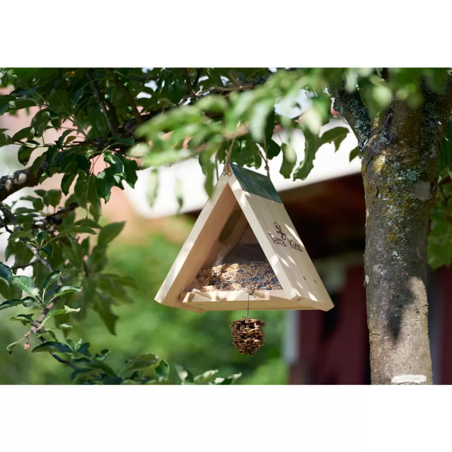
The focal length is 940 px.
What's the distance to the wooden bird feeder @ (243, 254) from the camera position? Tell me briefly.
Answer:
Maybe 1.62 m.
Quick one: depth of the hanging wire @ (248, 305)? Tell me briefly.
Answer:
1.56 m.
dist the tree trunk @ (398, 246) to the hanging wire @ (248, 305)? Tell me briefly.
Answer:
roughly 0.29 m
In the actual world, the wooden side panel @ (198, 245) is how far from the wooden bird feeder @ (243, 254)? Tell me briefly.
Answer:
roughly 0.09 m
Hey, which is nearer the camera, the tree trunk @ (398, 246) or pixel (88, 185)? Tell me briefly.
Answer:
Closer: the tree trunk @ (398, 246)
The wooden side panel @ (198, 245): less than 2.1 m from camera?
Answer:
yes
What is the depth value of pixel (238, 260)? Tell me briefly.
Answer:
Approximately 1.62 m.
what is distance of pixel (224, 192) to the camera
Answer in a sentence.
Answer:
I'd estimate 1.56 m.
